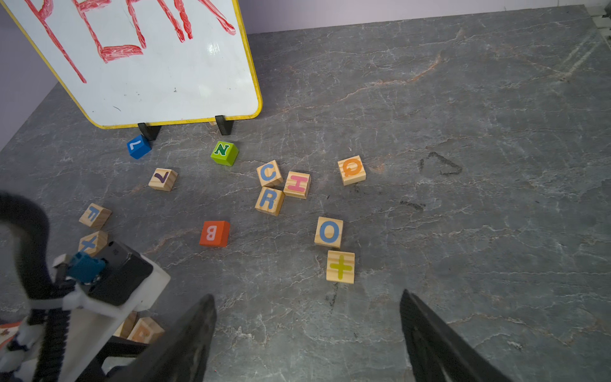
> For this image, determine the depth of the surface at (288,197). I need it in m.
That's 0.295 metres.
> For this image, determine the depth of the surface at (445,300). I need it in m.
That's 0.216 metres.
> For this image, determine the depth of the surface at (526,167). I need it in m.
That's 0.256 metres.
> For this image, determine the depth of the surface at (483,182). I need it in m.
That's 0.257 metres.
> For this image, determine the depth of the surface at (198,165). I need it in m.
That's 0.347 metres.
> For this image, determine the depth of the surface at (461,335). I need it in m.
That's 0.203 metres.
